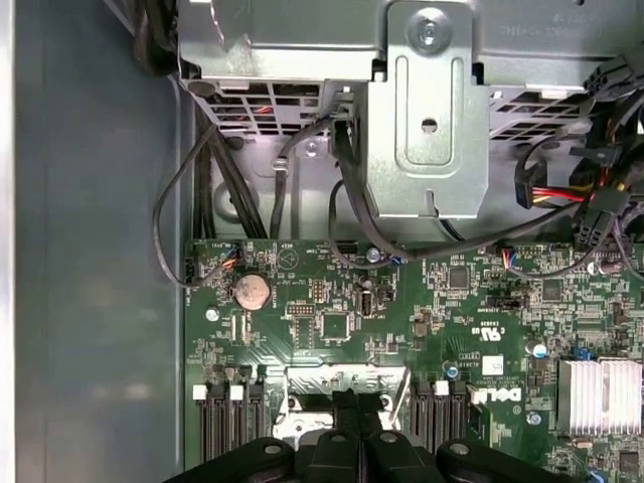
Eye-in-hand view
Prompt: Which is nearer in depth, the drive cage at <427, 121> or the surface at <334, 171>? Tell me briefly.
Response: Pretty sure it's the drive cage at <427, 121>.

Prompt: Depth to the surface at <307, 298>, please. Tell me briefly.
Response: The depth is 23.6 centimetres.

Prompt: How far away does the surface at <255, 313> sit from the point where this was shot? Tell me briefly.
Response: Around 23.5 centimetres.

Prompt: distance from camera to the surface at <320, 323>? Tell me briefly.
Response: Estimated at 23.6 centimetres.

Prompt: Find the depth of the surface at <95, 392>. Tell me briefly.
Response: Somewhere near 13.8 centimetres.

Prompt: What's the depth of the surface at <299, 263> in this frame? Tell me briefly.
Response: Roughly 23.5 centimetres.

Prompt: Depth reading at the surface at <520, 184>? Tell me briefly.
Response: Approximately 20.0 centimetres.

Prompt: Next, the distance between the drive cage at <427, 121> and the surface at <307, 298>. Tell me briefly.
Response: About 12.4 centimetres apart.

